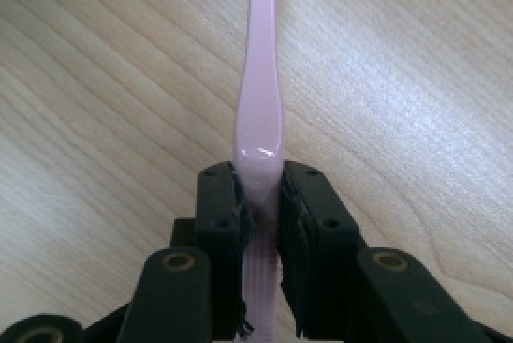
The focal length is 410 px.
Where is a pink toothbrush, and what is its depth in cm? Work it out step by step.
Position in the image: (259, 89)
Opposite edges: (234, 172), (281, 172)
Size in the image = 281 − 234 = 47 px
Physical size ≈ 1.1 cm
Depth = focal length × physical size / size in the image = 410 × 1.1 / 47 = 9.6 cm
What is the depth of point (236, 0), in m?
0.149
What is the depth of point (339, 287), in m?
0.078
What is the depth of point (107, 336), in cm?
6.4
